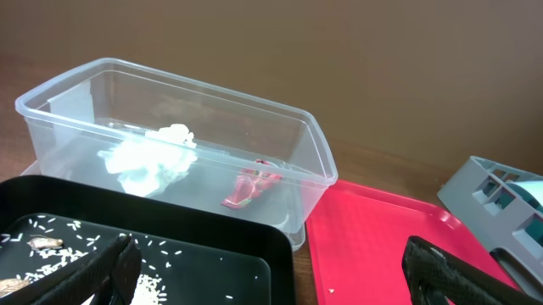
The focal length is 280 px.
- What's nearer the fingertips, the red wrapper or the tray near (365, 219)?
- The red wrapper.
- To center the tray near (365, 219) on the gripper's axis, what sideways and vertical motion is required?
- 143 mm to the right, then 203 mm down.
